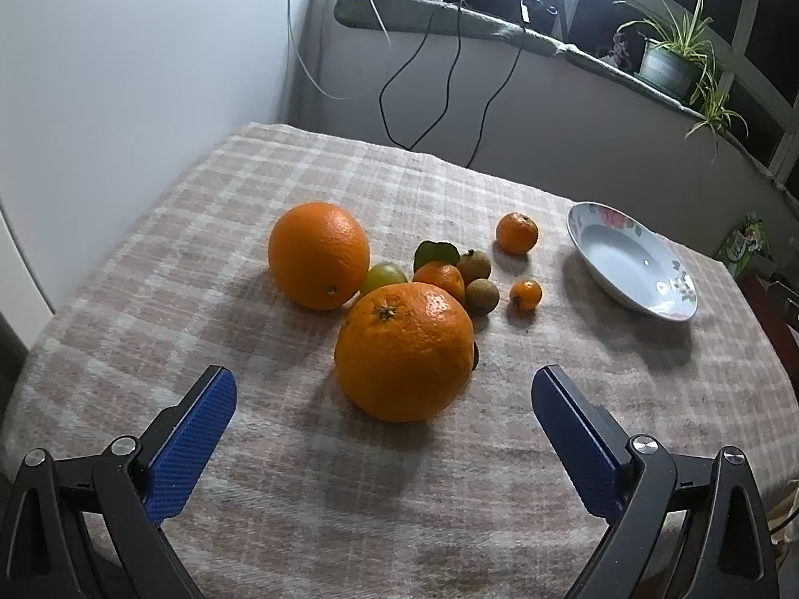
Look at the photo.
The big orange @ 406,339 is approximately 69 millimetres in width.
The green fruit @ 376,272 appears at a camera distance of 242 millimetres.
